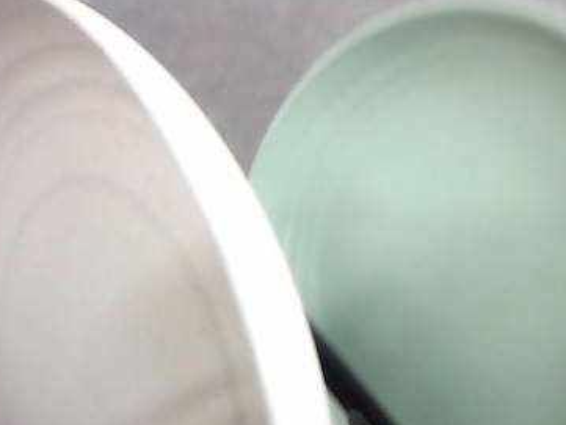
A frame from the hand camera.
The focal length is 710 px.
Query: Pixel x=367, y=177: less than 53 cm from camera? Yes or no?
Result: yes
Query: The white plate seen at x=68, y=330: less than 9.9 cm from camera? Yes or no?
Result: no
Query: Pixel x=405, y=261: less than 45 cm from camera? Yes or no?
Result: yes
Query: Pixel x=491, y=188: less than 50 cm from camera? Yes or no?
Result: yes
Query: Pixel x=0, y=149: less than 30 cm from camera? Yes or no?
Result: yes
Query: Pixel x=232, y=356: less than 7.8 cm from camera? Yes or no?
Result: no
